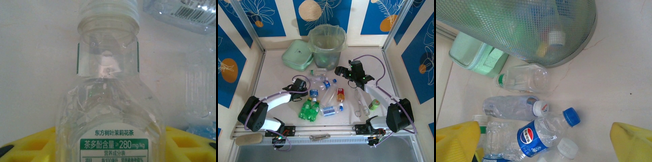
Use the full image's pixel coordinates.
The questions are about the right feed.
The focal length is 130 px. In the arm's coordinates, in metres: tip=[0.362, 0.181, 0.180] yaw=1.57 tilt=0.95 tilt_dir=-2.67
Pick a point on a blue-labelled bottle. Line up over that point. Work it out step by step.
Blue-labelled bottle: pixel (540, 136)
Spot straight below the gripper: (597, 128)
Offset right in the image ≈ -0.082 m
Offset up in the image ≈ -0.013 m
Image right, in the arm's axes = (cos(yaw), sin(yaw)) = (cos(1.57), sin(1.57)) = (0.001, 1.000)
Image up, in the arm's axes = (-sin(yaw), cos(yaw)) = (-1.000, 0.001)
Move = offset right × image right + offset up × image up = -0.082 × (0.001, 1.000) + (-0.013) × (-1.000, 0.001) = (0.013, -0.082) m
Goal = tip + move = (0.362, 0.181) + (0.013, -0.082) = (0.375, 0.099) m
Length of the move = √(0.013² + (-0.082)²) = 0.083 m
Already lined up (within 0.02 m)? 0.083 ≥ 0.02, so no
